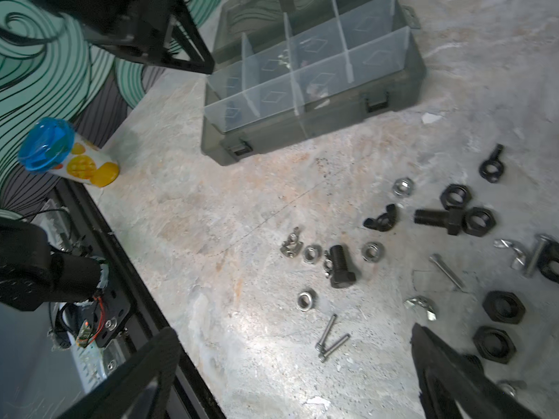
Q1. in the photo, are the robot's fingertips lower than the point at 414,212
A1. yes

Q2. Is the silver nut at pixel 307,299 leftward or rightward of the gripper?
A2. right

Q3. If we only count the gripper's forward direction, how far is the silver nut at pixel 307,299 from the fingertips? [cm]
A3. 13.4 cm

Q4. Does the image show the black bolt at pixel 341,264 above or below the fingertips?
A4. above

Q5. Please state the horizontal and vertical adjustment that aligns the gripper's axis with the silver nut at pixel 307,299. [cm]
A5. right 2.0 cm / down 11.9 cm

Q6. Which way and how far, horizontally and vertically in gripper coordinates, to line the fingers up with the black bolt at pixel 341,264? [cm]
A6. right 5.6 cm / down 7.7 cm

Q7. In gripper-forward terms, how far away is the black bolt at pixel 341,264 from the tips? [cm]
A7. 13.9 cm

